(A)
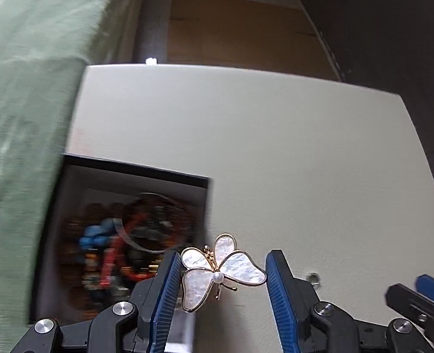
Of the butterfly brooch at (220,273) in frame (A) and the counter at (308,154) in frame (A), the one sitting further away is the counter.
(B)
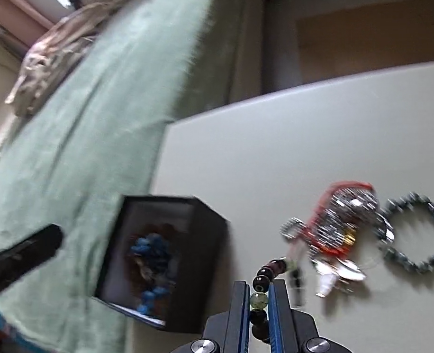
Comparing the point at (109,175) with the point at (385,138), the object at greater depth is the point at (109,175).
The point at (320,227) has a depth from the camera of 9.1 inches.
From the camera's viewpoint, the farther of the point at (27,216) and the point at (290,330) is the point at (27,216).
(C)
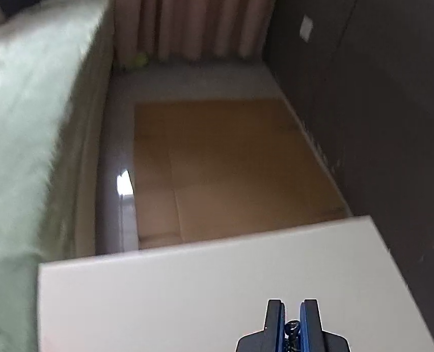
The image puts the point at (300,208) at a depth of 38.4 inches.
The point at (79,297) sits 11.8 inches from the camera.
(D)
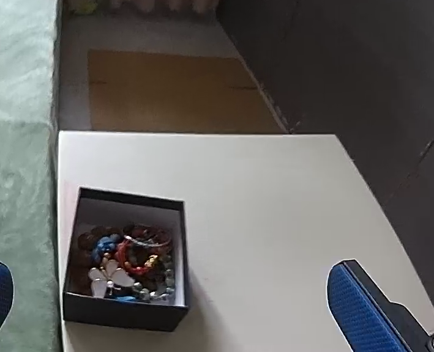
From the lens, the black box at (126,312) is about 11.4 inches away.
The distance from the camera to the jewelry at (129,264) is 13.0 inches.
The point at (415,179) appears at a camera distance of 32.9 inches.
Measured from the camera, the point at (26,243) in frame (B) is 6.1 inches away.
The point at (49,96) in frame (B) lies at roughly 44.6 inches from the camera.
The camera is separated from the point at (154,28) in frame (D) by 65.1 inches.
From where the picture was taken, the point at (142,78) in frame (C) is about 57.8 inches away.
